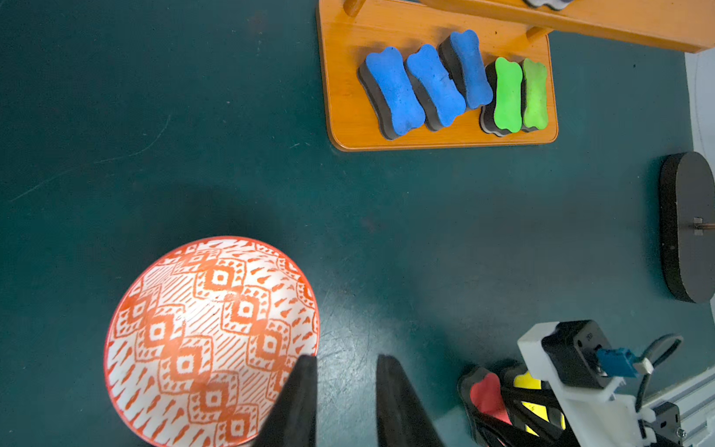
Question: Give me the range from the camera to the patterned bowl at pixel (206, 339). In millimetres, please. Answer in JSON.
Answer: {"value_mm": 207}

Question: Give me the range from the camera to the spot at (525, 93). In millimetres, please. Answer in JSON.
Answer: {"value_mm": 304}

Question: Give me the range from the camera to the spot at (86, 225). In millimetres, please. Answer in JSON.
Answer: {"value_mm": 189}

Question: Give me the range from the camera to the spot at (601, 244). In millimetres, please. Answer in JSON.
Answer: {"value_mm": 402}

